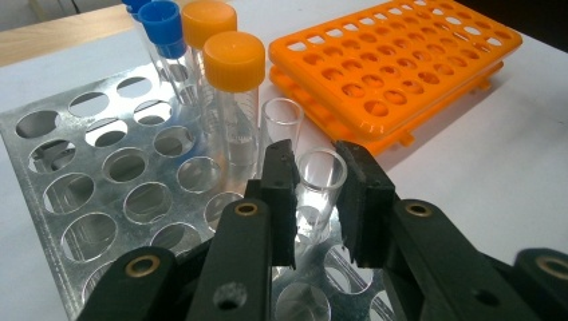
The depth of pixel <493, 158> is 25.5 centimeters.
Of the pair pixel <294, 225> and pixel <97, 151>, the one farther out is pixel <97, 151>.
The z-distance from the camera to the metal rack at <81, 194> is 11.8 centimeters.
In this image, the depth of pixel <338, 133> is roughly 22.4 centimeters.
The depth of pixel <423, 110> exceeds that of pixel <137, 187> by 10.0 centimeters.
